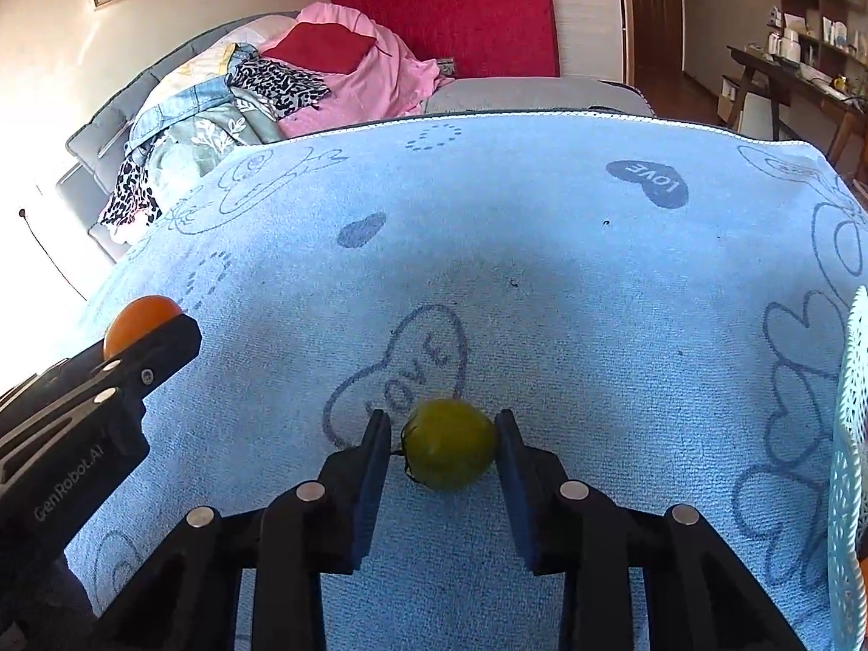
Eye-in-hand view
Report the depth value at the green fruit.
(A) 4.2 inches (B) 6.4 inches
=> A
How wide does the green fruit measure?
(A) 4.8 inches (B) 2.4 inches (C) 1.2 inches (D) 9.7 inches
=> C
